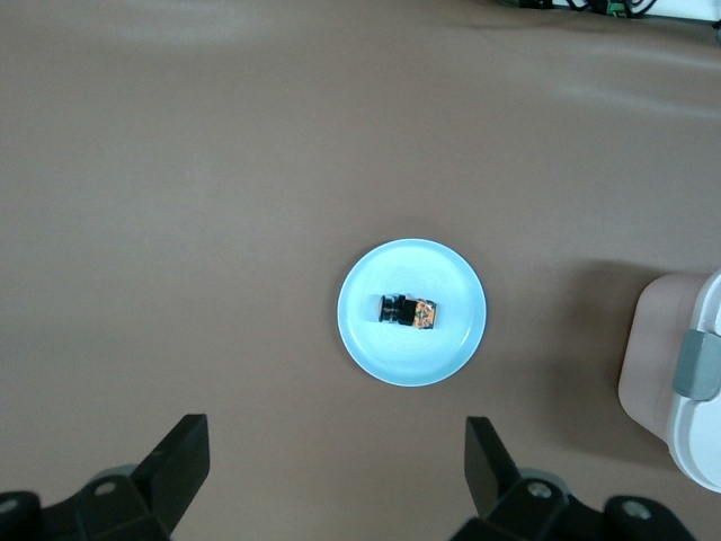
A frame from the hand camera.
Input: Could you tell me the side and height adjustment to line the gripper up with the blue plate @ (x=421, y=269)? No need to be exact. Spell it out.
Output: eighty-three millimetres right, then thirty-four millimetres up
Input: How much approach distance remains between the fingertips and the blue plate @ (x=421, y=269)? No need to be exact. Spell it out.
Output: four hundred millimetres
